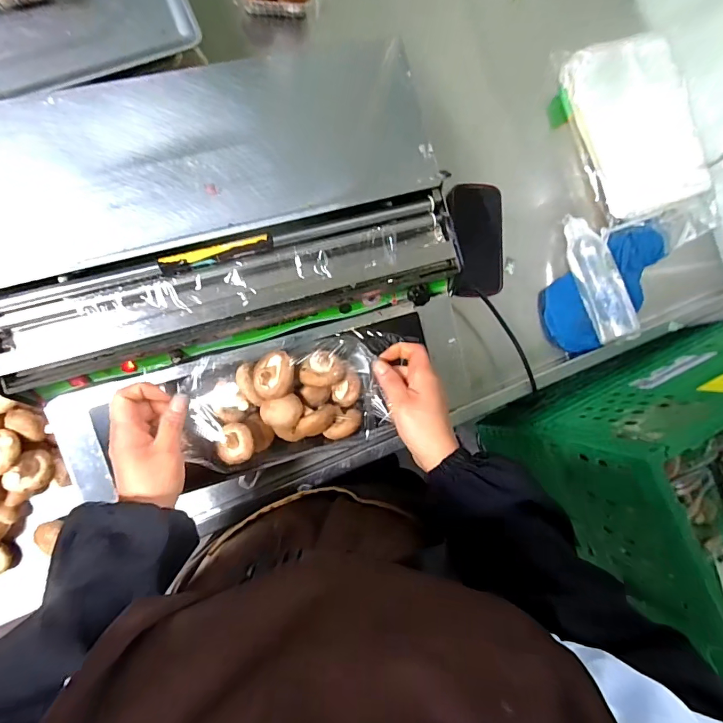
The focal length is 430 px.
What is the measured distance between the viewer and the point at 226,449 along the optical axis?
1.458 feet

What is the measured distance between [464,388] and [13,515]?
23.76 inches

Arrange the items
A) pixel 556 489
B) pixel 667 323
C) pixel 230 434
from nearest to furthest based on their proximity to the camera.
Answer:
1. pixel 230 434
2. pixel 556 489
3. pixel 667 323

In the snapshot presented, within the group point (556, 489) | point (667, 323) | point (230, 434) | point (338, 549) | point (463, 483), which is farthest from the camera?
point (667, 323)

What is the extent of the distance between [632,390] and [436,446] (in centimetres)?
31.9

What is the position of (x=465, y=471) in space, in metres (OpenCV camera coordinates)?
(0.097, 0.103, 0.400)

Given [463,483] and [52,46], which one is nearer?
[463,483]

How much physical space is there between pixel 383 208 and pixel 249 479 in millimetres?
407

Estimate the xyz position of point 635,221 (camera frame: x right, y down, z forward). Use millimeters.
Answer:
(418, -214, 650)

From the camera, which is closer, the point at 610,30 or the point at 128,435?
the point at 128,435

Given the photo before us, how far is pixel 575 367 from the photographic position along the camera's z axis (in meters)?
0.662

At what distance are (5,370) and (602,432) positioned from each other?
628mm

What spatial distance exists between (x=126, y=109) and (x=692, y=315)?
791 mm

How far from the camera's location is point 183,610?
0.239 metres

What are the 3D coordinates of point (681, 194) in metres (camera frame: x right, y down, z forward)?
(0.505, -0.264, 0.673)

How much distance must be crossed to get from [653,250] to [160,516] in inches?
29.34

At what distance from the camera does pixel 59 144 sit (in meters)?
0.415

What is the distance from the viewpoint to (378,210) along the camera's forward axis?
468mm

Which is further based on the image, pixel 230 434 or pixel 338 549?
pixel 230 434

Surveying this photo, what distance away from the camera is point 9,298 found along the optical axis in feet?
1.358

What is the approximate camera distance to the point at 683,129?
0.685 metres

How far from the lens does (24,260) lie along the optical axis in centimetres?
41.2

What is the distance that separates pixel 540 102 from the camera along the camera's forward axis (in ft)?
2.454
